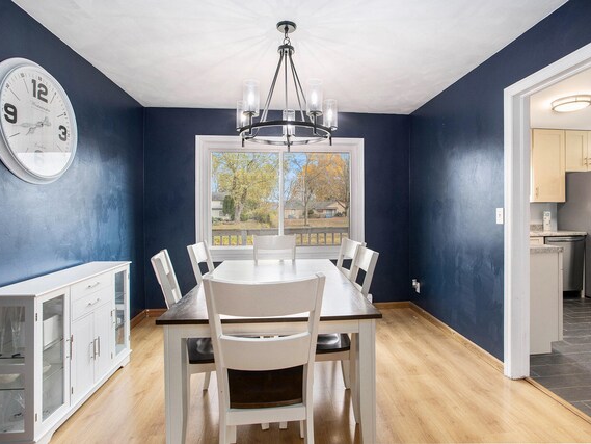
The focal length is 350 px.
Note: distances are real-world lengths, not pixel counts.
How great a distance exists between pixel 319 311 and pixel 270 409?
436 mm

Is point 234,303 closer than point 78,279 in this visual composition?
Yes

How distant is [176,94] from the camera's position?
359 cm

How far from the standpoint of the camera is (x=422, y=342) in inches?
124

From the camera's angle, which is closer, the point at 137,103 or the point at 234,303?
the point at 234,303

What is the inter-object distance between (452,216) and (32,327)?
323cm

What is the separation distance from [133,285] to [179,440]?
258 cm

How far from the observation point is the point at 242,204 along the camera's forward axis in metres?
4.24

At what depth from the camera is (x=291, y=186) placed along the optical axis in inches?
168

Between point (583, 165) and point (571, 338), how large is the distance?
9.28ft

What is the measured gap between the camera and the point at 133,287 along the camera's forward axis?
378cm

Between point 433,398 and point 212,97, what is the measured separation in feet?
11.0

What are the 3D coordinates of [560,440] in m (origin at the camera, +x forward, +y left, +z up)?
(1.74, -1.36, -1.12)

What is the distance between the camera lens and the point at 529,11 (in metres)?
2.06

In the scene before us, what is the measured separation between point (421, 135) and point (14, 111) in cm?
364

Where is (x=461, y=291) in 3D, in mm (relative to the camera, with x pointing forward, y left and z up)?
(3150, -1531, -640)

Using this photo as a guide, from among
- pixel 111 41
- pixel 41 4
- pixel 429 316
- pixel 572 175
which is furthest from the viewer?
pixel 572 175

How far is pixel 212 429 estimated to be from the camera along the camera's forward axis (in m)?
1.91

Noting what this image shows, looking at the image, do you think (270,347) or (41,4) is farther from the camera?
(41,4)

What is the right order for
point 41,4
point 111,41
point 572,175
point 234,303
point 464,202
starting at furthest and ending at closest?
point 572,175
point 464,202
point 111,41
point 41,4
point 234,303

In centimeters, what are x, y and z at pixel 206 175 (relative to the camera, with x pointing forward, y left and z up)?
(416, 105, 55)

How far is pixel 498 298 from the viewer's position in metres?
2.62

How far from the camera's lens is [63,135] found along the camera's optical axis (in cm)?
244
